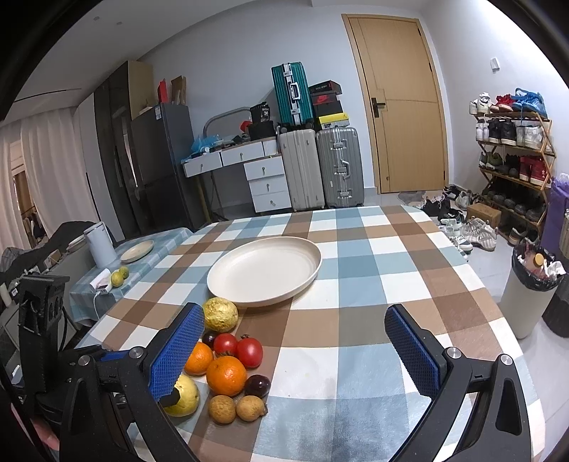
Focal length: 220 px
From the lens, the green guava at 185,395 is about 6.1 in away.
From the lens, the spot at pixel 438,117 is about 88.8 in away.
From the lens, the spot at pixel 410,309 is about 10.2 in away.
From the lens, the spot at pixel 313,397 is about 7.0 in away.
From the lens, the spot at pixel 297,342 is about 9.8 in away.
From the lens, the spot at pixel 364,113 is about 96.2 in away.
